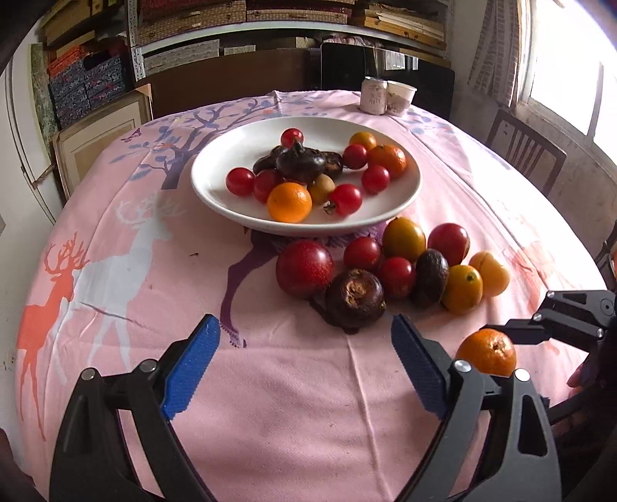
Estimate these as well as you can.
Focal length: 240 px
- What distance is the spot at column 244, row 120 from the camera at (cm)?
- 42.5 centimeters from the camera.
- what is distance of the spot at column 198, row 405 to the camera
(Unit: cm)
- 11.3 centimeters.
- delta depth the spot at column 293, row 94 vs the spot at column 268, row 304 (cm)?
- 40.5 centimeters, approximately.
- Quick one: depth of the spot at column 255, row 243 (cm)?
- 20.2 centimeters, roughly.
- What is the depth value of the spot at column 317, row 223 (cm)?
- Around 20.7 centimeters.
